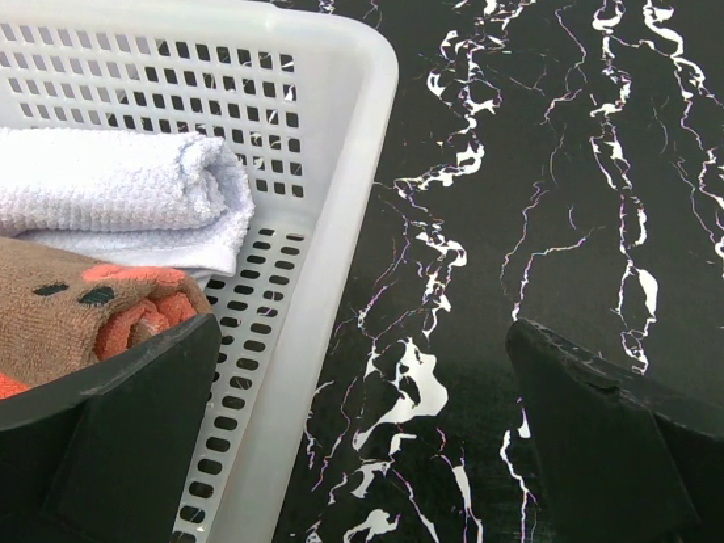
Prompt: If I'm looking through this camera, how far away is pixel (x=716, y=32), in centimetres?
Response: 37 cm

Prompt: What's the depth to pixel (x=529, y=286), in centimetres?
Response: 26 cm

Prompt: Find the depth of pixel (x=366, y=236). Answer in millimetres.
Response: 286 mm

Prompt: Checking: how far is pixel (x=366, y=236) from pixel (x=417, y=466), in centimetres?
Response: 13 cm

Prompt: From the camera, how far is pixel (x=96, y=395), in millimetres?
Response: 88 mm

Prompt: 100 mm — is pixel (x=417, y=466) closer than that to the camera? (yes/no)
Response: no

